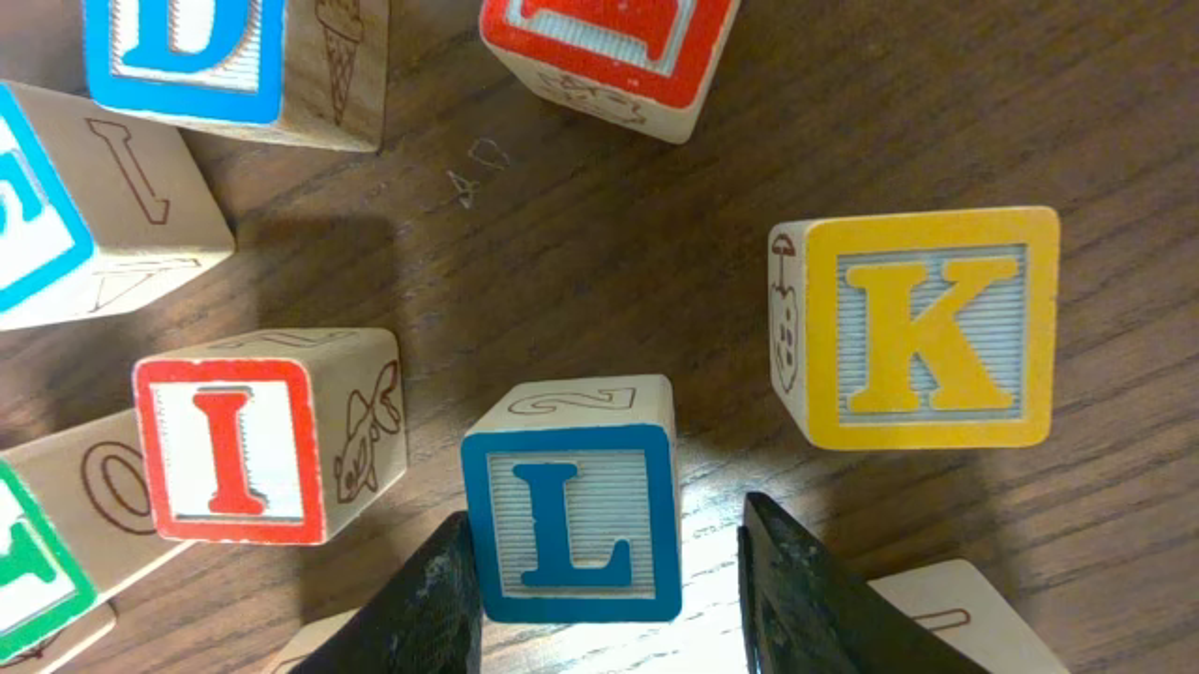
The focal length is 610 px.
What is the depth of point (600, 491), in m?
0.085
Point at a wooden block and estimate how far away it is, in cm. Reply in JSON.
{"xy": [913, 296], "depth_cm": 7.5}
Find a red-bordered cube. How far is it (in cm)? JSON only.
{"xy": [613, 57], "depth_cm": 7.6}
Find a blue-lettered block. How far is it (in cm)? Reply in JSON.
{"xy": [568, 450], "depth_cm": 8.4}
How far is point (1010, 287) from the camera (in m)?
0.073
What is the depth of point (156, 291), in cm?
11.7
